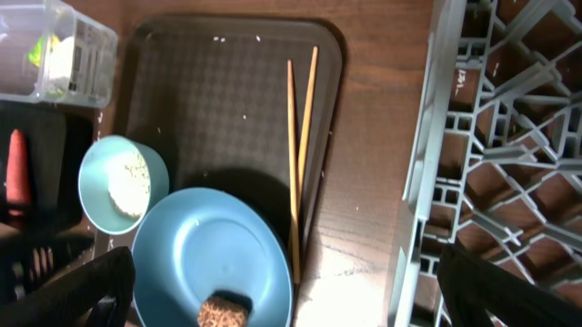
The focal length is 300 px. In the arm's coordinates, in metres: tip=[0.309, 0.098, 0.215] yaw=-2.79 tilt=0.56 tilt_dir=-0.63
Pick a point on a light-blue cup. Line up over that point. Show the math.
Light-blue cup: pixel (114, 145)
Going straight down, the gripper lands at: (360, 202)
Gap right in the picture ~ -0.301 m
Gap up in the picture ~ 0.062 m
Picture right, in the arm's axes = (cos(yaw), sin(yaw)) = (cos(-2.79), sin(-2.79)) = (-0.939, -0.344)
Picture up, in the arm's axes = (-sin(yaw), cos(yaw)) = (0.344, -0.939)
Move = gap right * picture right + gap up * picture up = -0.301 * (-0.939, -0.344) + 0.062 * (0.344, -0.939) = (0.304, 0.045) m
New position = tip + move = (0.309, 0.098) + (0.304, 0.045) = (0.613, 0.143) m
Distance to move = sqrt(0.304**2 + 0.045**2) = 0.307 m
Already lined up (within 0.02 m)? 0.307 >= 0.02, so no
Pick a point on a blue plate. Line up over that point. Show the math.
Blue plate: pixel (209, 250)
Going straight down, the gripper lands at: (360, 202)
Gap right in the picture ~ -0.181 m
Gap up in the picture ~ -0.067 m
Picture right, in the arm's axes = (cos(yaw), sin(yaw)) = (cos(-2.79), sin(-2.79)) = (-0.939, -0.344)
Picture up, in the arm's axes = (-sin(yaw), cos(yaw)) = (0.344, -0.939)
Move = gap right * picture right + gap up * picture up = -0.181 * (-0.939, -0.344) + (-0.067) * (0.344, -0.939) = (0.147, 0.125) m
New position = tip + move = (0.309, 0.098) + (0.147, 0.125) = (0.456, 0.223) m
Distance to move = sqrt(0.147**2 + 0.125**2) = 0.193 m
Already lined up (within 0.02 m)? 0.193 >= 0.02, so no
